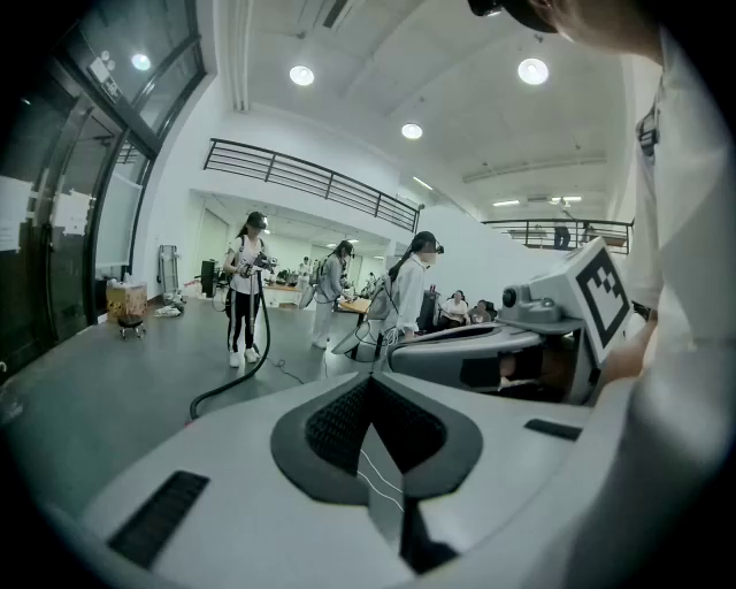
What distance separates the balcony railing seen at [309, 177] from the camera? Answer in m. Use a full sentence.

The z-distance from the camera to the balcony railing seen at [309, 177] is 3.72 metres.

Can you tell if pixel [369, 217] is closer to the camera than the hose seen at [229, 385]? (Y/N)

N

Who's farther from the camera here, pixel [478, 280] or pixel [305, 351]? Use a full sentence.

Between pixel [478, 280] and pixel [305, 351], the greater distance from the camera belongs to pixel [478, 280].

Report the depth value at pixel [428, 181]. Answer in m. Use a full sentence.

Measured from the camera, pixel [428, 181] is 5.99 metres away.

Tell me how far into the scene pixel [492, 150] sits, measured from the camera. Answer in m. Use a full sentence.

The picture puts pixel [492, 150] at a depth of 3.98 metres.

What distance is pixel [442, 288] from the camera at? Answer in m. Use a full sentence.

Pixel [442, 288] has a depth from the camera of 4.58 metres.

Could you estimate how far pixel [370, 211] is from the camera? Answer in m. Use a full sentence.

Pixel [370, 211] is at a depth of 4.94 metres.

